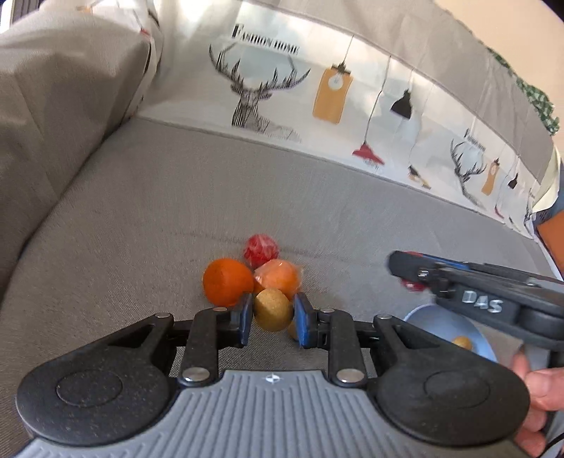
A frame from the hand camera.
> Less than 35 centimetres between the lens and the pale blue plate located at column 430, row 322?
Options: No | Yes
Yes
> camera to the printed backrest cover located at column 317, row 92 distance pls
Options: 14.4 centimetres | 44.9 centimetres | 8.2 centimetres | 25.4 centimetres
44.9 centimetres
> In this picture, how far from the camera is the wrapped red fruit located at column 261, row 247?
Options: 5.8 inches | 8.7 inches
8.7 inches
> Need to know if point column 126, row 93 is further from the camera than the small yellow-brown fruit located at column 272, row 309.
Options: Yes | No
Yes
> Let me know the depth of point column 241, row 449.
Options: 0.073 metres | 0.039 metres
0.039 metres
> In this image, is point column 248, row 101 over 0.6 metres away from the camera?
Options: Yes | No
No
